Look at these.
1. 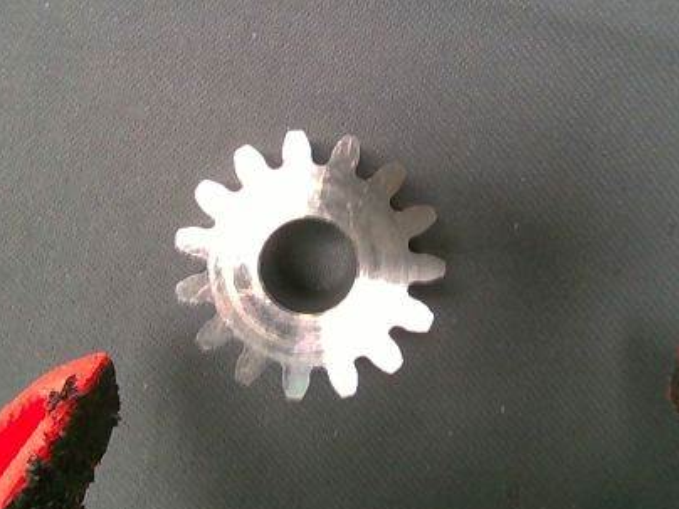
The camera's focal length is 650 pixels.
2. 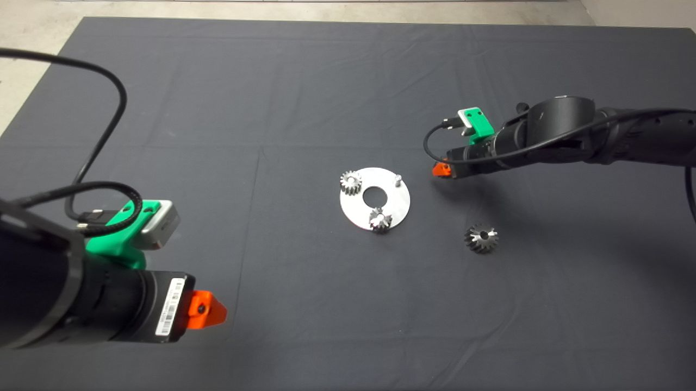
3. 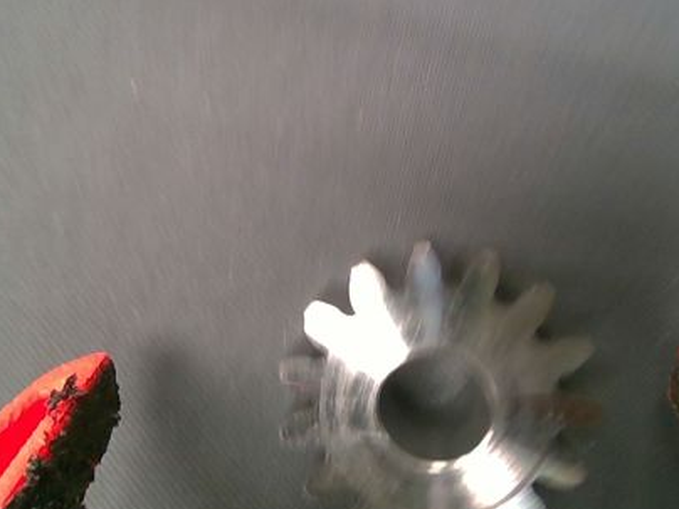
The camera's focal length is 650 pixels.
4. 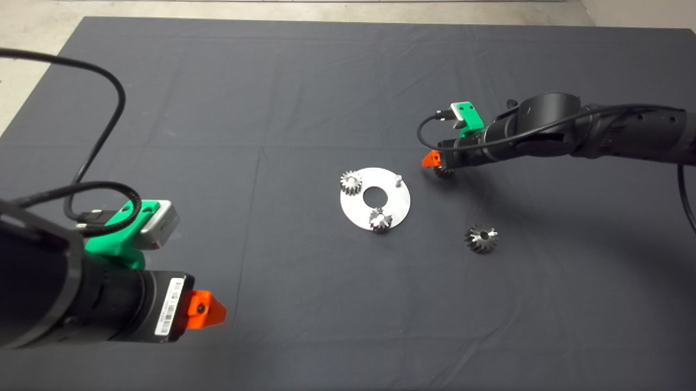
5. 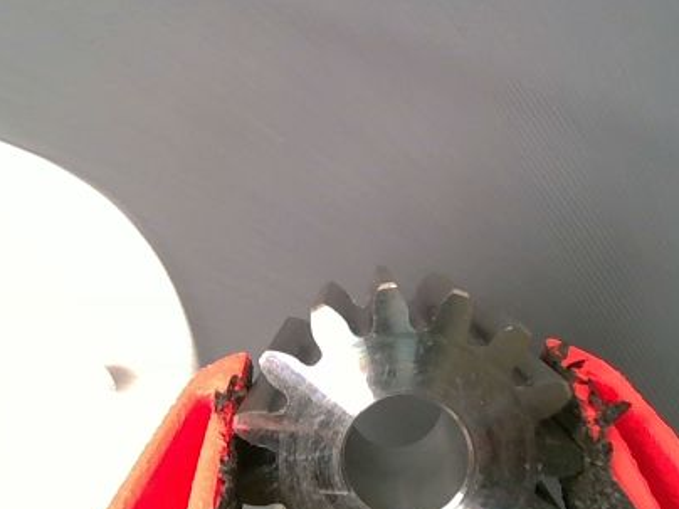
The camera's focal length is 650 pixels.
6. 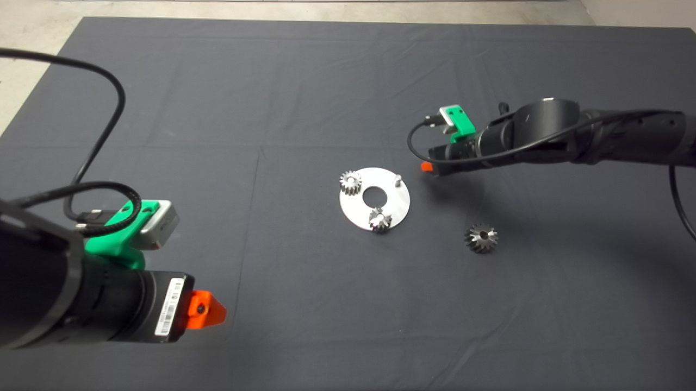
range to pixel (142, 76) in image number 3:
11 centimeters.
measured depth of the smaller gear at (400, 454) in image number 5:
8 centimeters.
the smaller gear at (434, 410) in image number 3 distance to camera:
10 centimeters.
